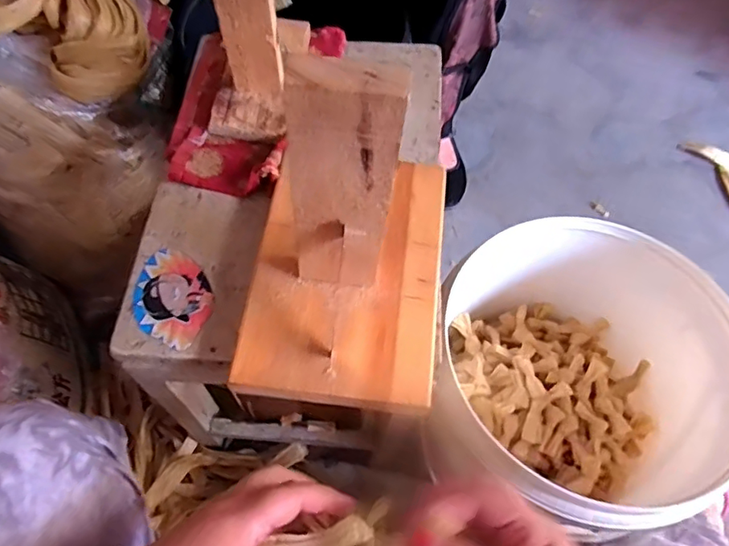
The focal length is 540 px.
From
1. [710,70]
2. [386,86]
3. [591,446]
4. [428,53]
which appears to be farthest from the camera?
[710,70]

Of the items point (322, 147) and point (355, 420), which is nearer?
point (322, 147)

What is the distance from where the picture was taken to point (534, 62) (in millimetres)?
1152

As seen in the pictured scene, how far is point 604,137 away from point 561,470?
687 mm

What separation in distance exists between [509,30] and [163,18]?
2.612ft

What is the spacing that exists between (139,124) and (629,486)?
73.5 cm

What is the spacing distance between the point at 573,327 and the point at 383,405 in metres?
0.438

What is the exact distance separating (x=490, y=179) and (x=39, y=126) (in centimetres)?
75.2

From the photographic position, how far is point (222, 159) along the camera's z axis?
0.471 m

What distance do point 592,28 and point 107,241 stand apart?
41.92 inches

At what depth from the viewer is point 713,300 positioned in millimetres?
558

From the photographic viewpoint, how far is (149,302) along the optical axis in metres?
0.416

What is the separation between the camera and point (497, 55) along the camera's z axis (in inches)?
46.02

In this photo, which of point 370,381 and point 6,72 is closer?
point 370,381

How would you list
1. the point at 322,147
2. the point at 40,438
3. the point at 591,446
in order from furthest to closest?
the point at 591,446 → the point at 40,438 → the point at 322,147

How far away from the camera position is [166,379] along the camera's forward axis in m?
0.448

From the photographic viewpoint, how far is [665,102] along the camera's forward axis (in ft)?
3.663

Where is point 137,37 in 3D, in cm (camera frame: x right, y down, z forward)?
(-25.4, -26.4, 59.3)

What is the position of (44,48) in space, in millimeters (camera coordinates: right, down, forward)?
(-368, -258, 602)

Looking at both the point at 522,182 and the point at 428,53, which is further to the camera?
the point at 522,182

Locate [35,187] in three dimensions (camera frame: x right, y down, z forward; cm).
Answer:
(-38.7, -10.1, 61.5)

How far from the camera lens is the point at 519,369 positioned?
0.641 metres

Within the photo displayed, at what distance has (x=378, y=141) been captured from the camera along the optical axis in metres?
0.268
